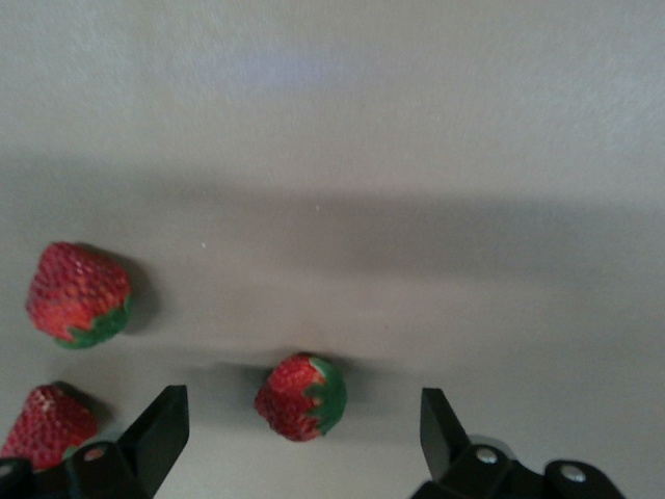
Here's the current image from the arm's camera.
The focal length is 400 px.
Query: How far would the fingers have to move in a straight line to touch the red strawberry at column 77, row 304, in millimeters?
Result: 92
